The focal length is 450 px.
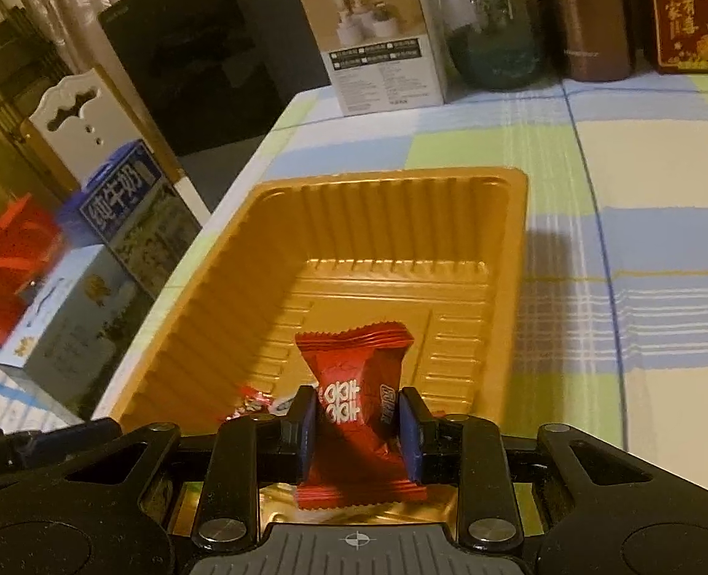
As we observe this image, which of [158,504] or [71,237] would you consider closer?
[158,504]

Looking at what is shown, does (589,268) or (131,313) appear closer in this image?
(589,268)

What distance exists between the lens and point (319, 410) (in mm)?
132

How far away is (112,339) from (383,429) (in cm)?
75.4

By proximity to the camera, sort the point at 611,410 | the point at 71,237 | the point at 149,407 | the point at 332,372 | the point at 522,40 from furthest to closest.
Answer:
1. the point at 71,237
2. the point at 522,40
3. the point at 149,407
4. the point at 611,410
5. the point at 332,372

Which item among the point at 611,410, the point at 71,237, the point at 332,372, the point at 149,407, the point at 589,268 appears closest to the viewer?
the point at 332,372

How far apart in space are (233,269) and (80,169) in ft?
3.65

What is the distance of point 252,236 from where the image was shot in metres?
0.34

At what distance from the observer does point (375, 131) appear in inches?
20.28

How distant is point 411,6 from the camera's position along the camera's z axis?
1.407 feet

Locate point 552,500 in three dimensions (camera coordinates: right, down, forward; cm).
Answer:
(3.6, 3.9, 7.1)

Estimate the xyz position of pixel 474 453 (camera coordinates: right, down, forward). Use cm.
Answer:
(2.3, 3.1, 8.0)

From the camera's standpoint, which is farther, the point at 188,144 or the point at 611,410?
the point at 188,144

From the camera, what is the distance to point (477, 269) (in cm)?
32.2

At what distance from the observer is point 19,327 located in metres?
0.65

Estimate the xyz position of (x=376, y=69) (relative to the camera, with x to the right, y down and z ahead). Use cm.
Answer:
(2.6, -25.7, 50.1)

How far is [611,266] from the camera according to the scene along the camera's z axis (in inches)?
11.25

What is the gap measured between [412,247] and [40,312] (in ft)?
2.16

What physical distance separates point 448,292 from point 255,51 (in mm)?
624

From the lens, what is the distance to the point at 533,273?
308 millimetres

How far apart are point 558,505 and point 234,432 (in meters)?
0.06

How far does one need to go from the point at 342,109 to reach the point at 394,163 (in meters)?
0.15

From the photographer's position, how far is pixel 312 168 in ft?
1.64
